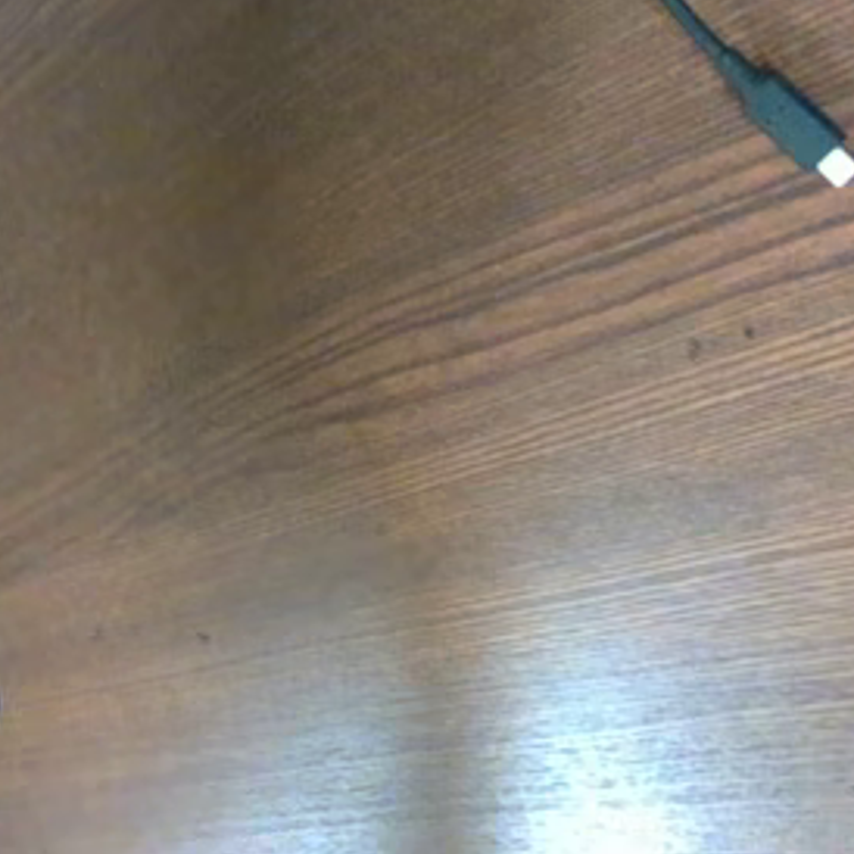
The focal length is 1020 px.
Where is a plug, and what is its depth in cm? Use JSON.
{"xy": [783, 110], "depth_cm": 23.4}
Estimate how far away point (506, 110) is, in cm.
27.7
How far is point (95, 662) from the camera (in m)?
0.44
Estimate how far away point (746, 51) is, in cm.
24.1
